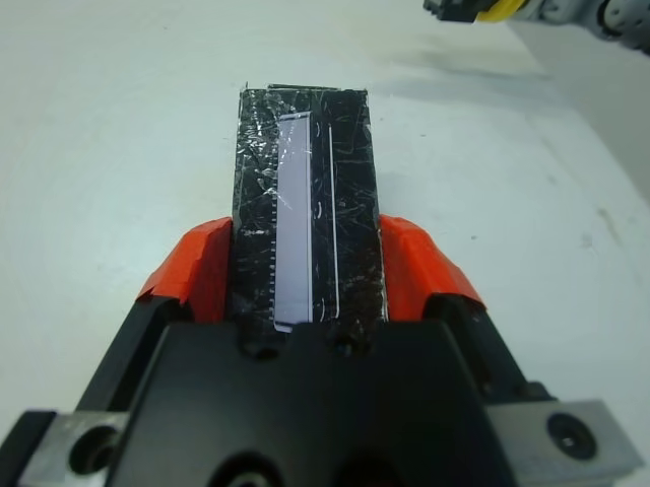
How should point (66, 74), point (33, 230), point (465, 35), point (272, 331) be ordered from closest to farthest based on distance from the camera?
point (272, 331) < point (33, 230) < point (66, 74) < point (465, 35)

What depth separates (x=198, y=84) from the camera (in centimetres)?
23.3

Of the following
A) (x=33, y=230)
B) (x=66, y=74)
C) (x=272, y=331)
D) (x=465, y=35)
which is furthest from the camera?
(x=465, y=35)

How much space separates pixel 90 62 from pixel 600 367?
378mm

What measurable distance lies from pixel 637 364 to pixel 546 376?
0.162 feet

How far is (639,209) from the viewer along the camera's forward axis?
0.194 m

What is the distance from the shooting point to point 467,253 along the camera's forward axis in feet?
0.533

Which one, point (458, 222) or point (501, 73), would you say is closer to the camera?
point (458, 222)

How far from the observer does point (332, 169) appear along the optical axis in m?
0.126

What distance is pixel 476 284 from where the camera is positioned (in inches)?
5.96

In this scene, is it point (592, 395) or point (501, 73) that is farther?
point (501, 73)

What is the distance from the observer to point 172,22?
0.950 ft

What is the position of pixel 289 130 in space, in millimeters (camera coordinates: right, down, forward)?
(-7, -55, 134)

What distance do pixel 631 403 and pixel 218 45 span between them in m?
0.363

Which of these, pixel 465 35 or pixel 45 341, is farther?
pixel 465 35

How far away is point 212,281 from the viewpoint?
0.320 feet

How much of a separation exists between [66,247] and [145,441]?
140 millimetres

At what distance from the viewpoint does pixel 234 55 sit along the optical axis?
0.867 feet

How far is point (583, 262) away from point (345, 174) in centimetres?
14.5

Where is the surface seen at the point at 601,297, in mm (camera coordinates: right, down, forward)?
(150, 21, 152)

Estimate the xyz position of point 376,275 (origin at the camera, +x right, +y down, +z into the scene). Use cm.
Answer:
(2.5, 0.7, 11.1)

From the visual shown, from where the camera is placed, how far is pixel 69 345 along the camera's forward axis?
11.9 cm

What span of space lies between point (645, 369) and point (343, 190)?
16.0 centimetres
